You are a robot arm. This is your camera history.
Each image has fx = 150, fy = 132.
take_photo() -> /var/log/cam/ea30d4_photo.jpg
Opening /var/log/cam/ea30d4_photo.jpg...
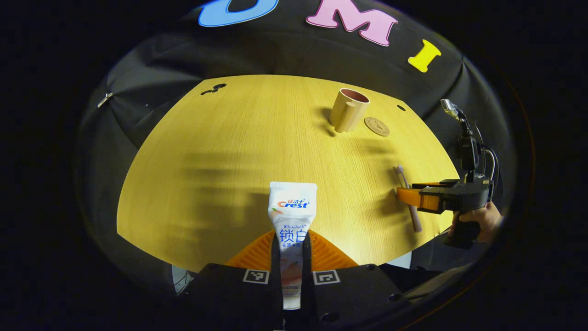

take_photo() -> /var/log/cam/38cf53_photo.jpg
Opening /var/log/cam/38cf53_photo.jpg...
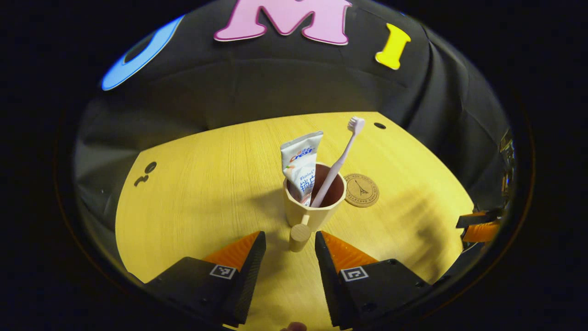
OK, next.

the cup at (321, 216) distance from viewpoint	15 centimetres
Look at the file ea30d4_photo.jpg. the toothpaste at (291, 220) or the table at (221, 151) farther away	the table
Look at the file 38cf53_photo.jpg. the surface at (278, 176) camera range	29 centimetres
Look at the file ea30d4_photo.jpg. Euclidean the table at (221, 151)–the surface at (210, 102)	25 centimetres
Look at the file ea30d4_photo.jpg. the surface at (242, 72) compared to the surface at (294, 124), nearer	the surface at (294, 124)
